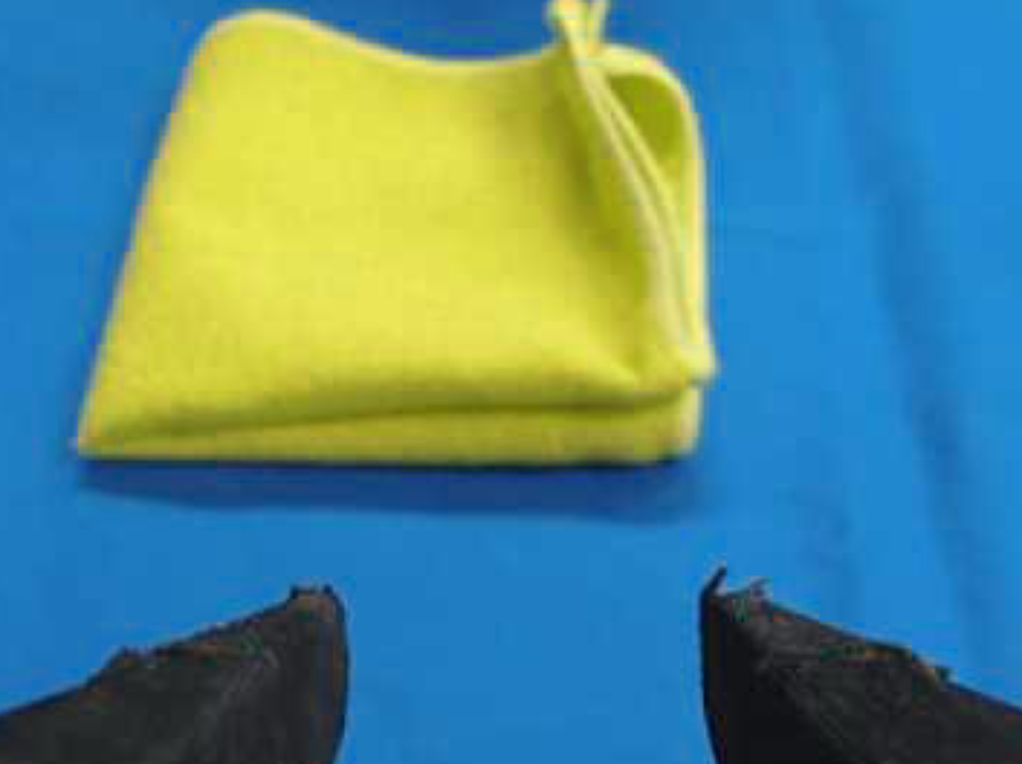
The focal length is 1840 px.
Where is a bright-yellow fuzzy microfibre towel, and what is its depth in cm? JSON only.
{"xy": [403, 259], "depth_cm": 43.2}
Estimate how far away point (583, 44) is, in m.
0.45
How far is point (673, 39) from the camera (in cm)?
52.9
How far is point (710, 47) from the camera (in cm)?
52.6
